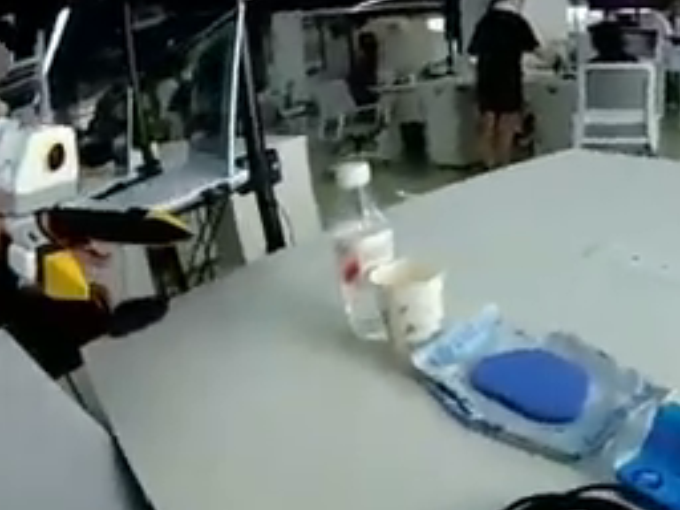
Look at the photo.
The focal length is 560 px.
Tell which is farther away: point (471, 357) or point (413, 152). It's point (413, 152).
Tell which is farther away: the paper cup seen at (407, 301) or point (386, 123). It's point (386, 123).
Tell which is farther away: point (136, 136) or point (508, 381). It's point (136, 136).
Tell which is farther away: point (638, 152) or point (575, 256). It's point (638, 152).
Please compute the straight-line distance between point (508, 381) and the paper cup seen at (407, 301). Straight line: 11.4 centimeters.
